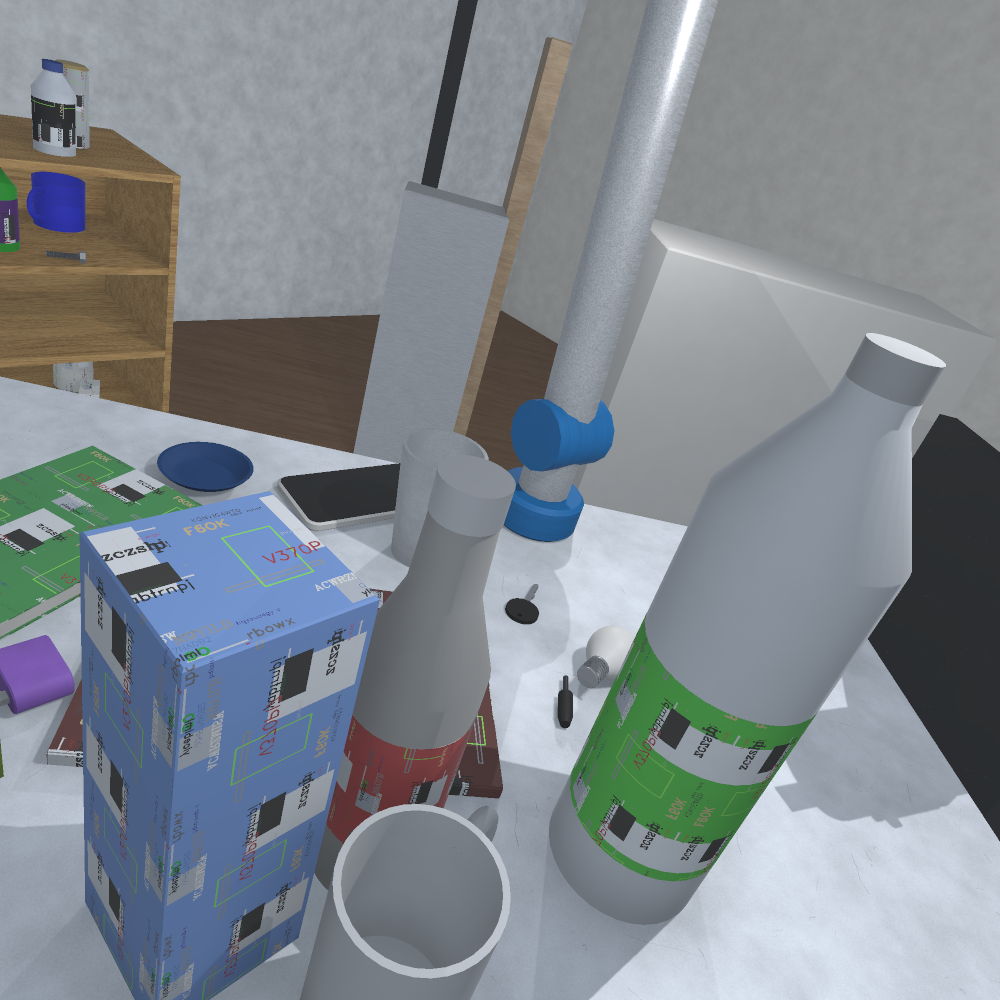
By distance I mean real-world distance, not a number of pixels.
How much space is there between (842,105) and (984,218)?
67.2 centimetres

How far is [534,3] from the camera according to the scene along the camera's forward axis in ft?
10.77

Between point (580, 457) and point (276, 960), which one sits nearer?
point (276, 960)

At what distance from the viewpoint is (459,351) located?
2241 mm

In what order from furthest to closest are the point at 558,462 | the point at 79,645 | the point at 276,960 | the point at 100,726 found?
the point at 558,462 → the point at 79,645 → the point at 276,960 → the point at 100,726

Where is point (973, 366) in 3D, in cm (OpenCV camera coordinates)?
(89.9, -25.4, 144.9)

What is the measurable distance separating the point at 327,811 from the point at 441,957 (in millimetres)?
103

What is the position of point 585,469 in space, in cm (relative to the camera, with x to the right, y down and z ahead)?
(17.3, -6.2, 154.0)

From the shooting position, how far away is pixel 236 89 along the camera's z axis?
8.699ft

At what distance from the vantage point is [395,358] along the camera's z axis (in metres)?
2.25

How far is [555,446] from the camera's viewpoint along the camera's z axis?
639 millimetres

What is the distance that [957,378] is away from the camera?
1.46 m

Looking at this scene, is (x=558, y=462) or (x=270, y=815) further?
(x=558, y=462)

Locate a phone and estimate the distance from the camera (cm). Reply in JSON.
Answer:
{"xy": [342, 496], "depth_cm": 65.5}

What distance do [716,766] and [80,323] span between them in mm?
1613

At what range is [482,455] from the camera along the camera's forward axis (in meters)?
0.59

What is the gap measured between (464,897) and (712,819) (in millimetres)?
121

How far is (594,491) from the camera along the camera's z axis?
1568mm

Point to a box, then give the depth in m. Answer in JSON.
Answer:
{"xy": [211, 734], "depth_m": 0.226}
